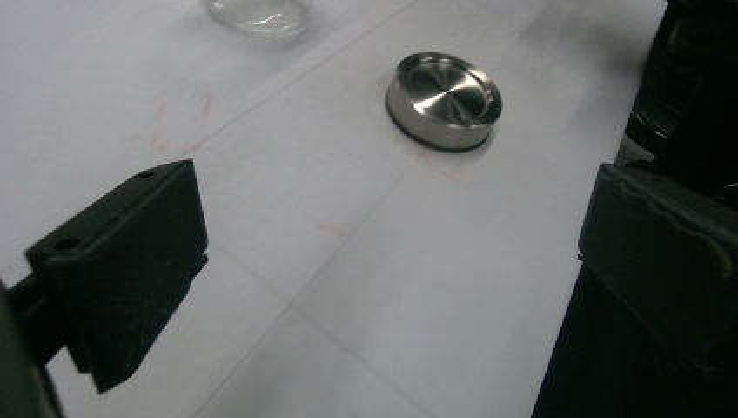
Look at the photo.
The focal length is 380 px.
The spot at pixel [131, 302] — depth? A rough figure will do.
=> 0.06 m.
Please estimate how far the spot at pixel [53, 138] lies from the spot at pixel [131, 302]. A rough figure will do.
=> 0.17 m.
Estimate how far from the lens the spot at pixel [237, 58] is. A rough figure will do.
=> 0.24 m.
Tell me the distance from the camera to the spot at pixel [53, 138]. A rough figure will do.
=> 0.18 m.
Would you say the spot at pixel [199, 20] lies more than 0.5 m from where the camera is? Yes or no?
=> No.
